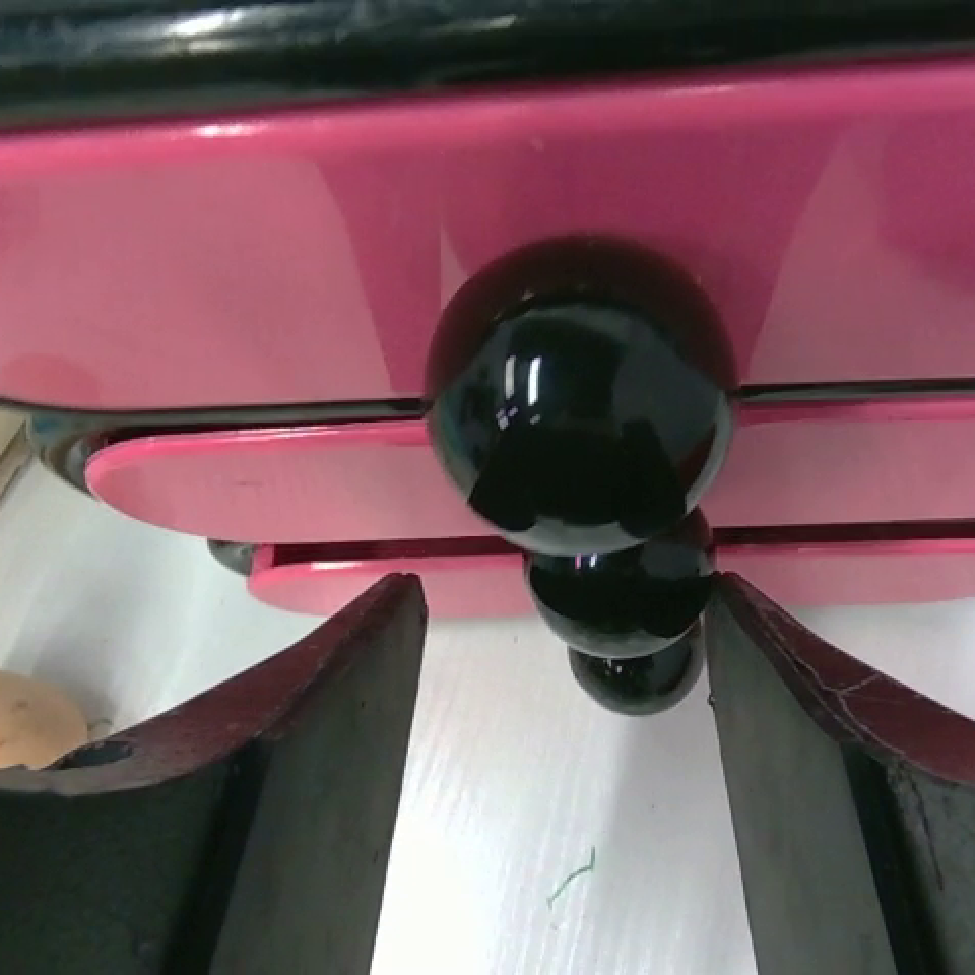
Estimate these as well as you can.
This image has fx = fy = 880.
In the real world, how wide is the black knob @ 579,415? roughly 3.1 cm
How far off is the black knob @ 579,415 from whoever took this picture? roughly 8.6 cm
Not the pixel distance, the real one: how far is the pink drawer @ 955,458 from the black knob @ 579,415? roughly 6.9 cm
